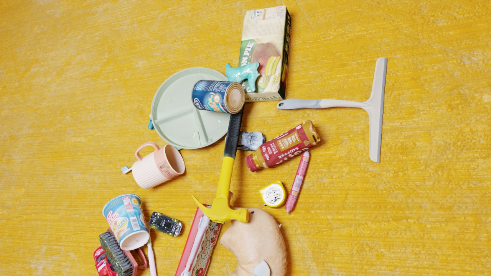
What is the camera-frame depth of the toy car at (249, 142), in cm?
86.0
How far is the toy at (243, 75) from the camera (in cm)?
84.1
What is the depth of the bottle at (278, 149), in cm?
80.1
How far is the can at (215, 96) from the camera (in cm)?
83.8
